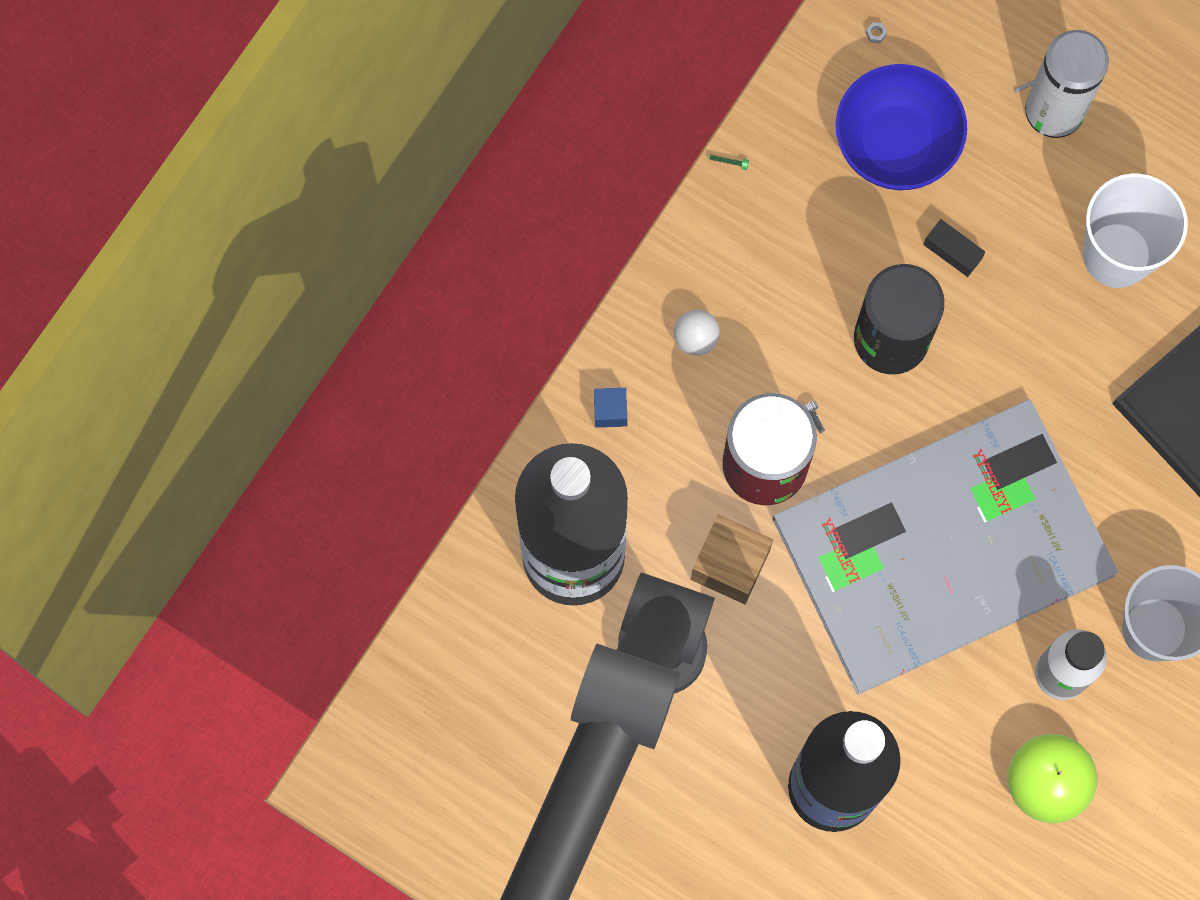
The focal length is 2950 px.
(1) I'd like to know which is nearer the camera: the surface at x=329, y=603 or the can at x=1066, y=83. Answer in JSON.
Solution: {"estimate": "can at x=1066, y=83"}
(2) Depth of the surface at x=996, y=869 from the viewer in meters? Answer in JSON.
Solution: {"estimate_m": 2.46}
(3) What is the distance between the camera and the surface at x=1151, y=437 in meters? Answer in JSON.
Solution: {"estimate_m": 2.53}
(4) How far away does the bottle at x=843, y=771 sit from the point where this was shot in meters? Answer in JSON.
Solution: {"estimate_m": 2.25}
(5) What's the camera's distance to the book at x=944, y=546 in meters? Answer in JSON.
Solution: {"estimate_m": 2.51}
